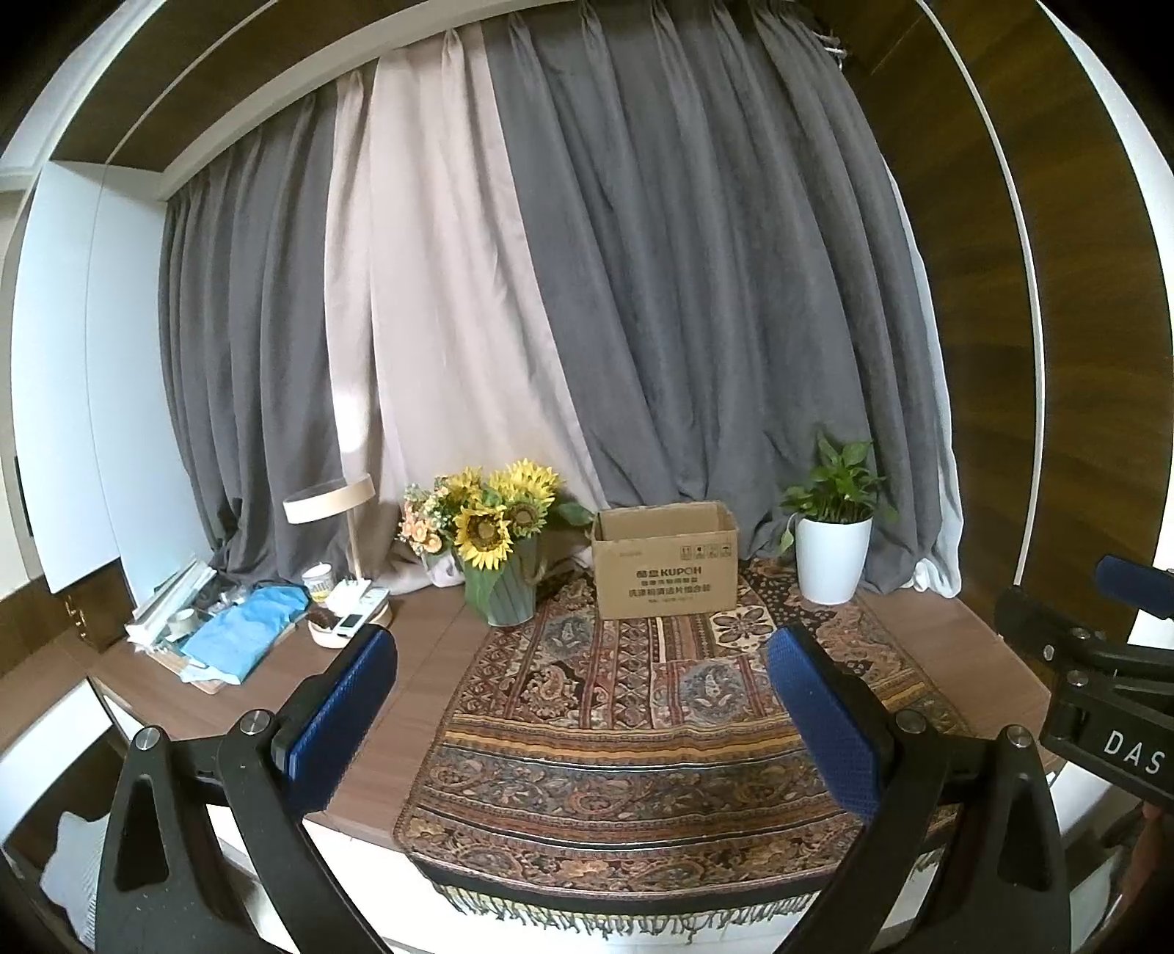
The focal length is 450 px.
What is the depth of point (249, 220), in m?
0.69
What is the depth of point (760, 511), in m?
0.78
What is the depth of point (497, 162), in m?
0.68
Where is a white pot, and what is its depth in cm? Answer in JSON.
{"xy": [829, 551], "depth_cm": 63.2}
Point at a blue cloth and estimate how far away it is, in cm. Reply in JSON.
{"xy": [234, 641], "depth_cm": 66.3}
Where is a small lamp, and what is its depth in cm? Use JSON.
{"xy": [340, 494], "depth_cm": 65.9}
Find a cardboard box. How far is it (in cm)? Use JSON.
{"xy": [662, 561], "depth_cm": 68.4}
